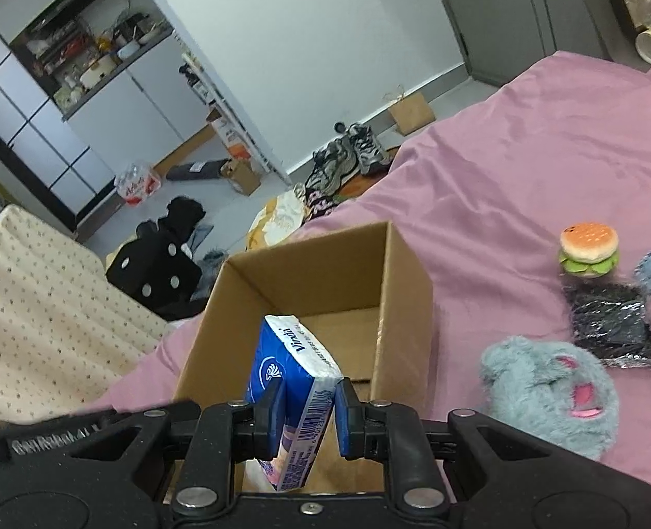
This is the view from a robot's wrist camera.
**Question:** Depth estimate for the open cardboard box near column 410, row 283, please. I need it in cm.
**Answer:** 24.8

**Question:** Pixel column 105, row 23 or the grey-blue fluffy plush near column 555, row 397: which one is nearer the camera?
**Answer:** grey-blue fluffy plush near column 555, row 397

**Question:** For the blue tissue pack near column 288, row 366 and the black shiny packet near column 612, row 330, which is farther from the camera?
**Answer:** black shiny packet

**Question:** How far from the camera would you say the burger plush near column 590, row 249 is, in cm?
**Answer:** 22.6

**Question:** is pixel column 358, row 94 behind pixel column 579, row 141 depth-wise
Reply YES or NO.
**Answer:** YES

